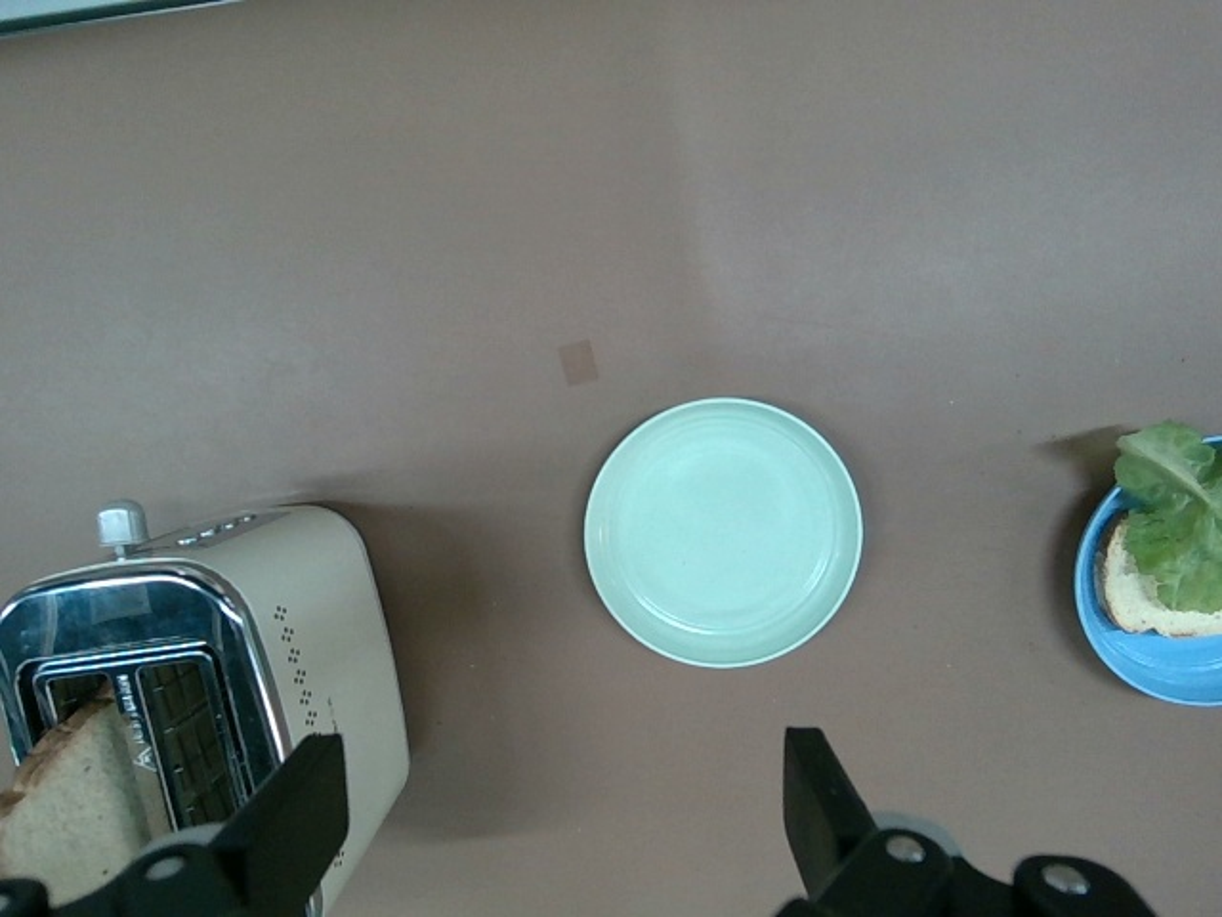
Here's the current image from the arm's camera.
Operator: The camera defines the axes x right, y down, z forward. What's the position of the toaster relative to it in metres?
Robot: (-0.206, 0.088, 0.393)
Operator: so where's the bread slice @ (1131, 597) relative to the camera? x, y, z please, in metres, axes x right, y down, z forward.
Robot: (0.373, 0.094, 0.532)
